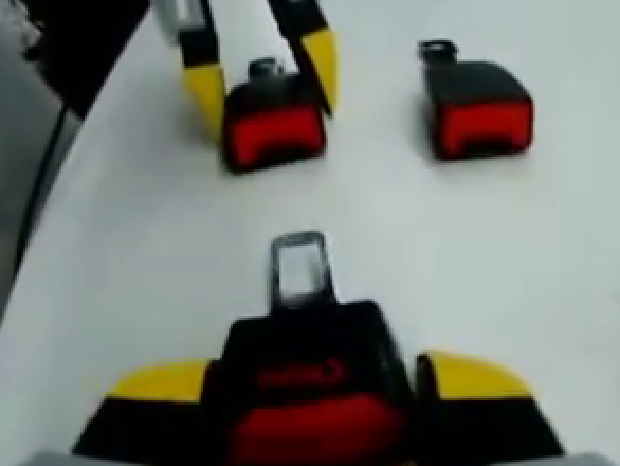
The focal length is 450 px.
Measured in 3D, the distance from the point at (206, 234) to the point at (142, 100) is nineteen centimetres.
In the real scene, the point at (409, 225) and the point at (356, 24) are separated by twenty-nine centimetres, point to point.
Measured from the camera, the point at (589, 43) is twenty-nine centimetres away.
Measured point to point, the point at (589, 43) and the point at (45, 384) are forty-two centimetres apart.
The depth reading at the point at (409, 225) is eighteen centimetres.
